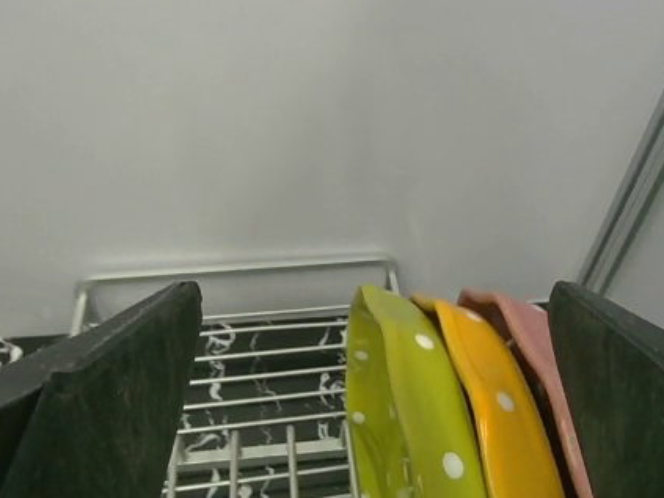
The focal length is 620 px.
Prompt: Distance of point x=609, y=288 from the lens? [centimetres] Just the number.
Response: 64.1

Prompt: Which is the more faraway one, the chrome dish rack at x=242, y=464 or point x=647, y=391?
Response: chrome dish rack at x=242, y=464

Prompt: Need depth of point x=203, y=247 from the camera. [centimetres] Just the number.
Response: 58.1

Prompt: So how far away from us is point x=225, y=146 in this picture? [centimetres] Just the number.
Response: 49.9

Prompt: Which one is deeper in the image, point x=261, y=95 or point x=25, y=346?
Response: point x=25, y=346

Prompt: What's the camera depth reading for point x=104, y=289? [centimetres] Just the number.
Response: 59.9

